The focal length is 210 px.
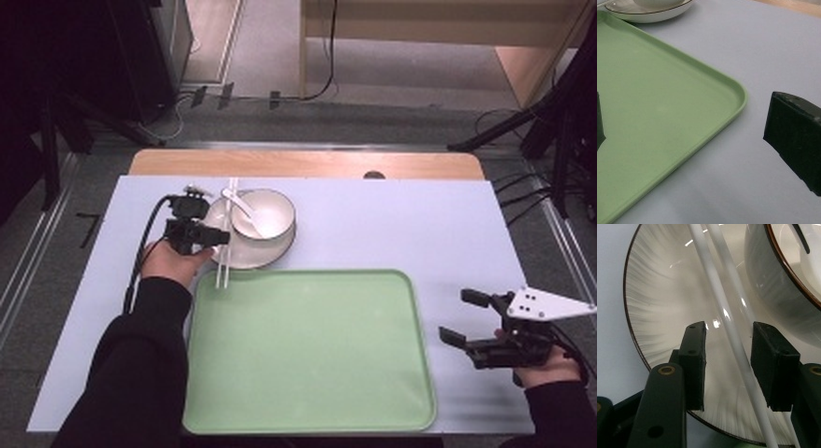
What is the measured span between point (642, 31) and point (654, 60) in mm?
75

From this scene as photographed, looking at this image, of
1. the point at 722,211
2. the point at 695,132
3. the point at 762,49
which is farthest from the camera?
the point at 762,49

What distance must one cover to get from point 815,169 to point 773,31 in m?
0.31

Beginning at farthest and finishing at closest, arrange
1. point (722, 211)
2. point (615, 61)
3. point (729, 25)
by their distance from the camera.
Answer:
1. point (729, 25)
2. point (615, 61)
3. point (722, 211)

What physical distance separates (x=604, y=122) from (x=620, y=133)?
0.090 ft

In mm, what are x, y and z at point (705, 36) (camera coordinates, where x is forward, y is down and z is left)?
(338, -121, 6)

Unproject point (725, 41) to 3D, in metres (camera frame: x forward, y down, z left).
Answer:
(0.326, -0.106, -0.024)

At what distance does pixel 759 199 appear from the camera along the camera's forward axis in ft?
0.54

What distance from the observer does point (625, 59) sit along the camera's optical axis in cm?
28.9

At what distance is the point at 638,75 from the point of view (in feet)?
0.86

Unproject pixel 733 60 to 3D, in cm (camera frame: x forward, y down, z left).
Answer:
(29.3, -7.0, -3.2)

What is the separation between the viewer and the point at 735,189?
6.71 inches

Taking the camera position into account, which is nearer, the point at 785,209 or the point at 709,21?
the point at 785,209

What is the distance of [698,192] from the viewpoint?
167mm

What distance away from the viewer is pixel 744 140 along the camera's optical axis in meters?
0.20

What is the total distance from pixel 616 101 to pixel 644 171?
99 millimetres

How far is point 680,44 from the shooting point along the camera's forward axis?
1.062ft

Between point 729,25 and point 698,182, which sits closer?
point 698,182

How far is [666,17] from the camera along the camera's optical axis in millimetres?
355

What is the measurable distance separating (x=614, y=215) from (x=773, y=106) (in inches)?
5.07

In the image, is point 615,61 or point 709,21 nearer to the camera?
point 615,61

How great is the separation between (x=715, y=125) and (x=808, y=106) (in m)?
0.13

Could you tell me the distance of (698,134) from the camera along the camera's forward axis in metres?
0.20
